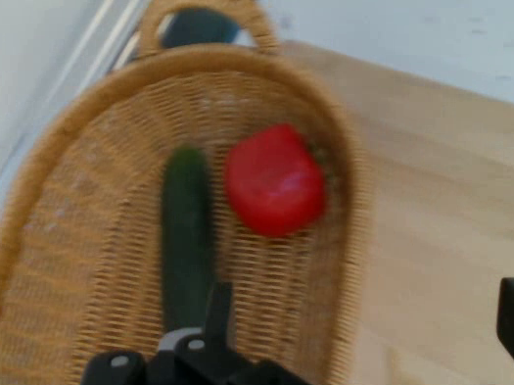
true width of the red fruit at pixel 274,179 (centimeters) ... 6.4
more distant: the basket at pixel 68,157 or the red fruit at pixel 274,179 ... basket
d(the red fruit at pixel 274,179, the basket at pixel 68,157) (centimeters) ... 17.4
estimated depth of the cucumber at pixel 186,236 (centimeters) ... 40.9
